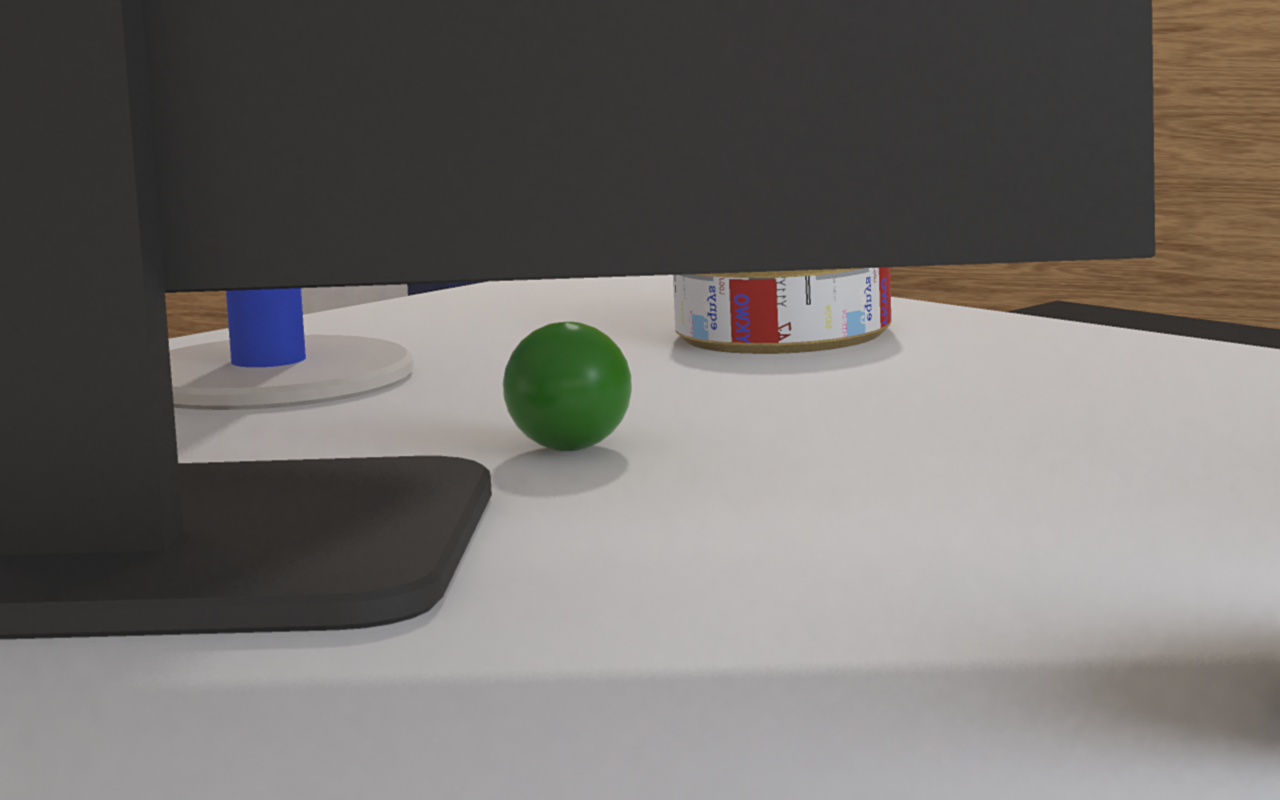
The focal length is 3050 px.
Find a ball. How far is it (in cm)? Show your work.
Location: (567, 386)
Opposite edges: (503, 386), (631, 386)
Apparent size = 631 - 503 = 128 px
Real size: about 4.2 cm
Depth = focal length * real size / apparent size = 3050 * 4.2 / 128 = 100.1 cm
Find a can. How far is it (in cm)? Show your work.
Location: (782, 309)
Opposite edges: (675, 316), (890, 308)
Apparent size = sqrt((890 - 675)^2 + (316 - 308)^2) = 215 px
Real size: about 8.3 cm
Depth = focal length * real size / apparent size = 3050 * 8.3 / 215 = 117.7 cm
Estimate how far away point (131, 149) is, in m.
0.841
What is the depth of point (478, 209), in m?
0.865
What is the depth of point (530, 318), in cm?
126.6
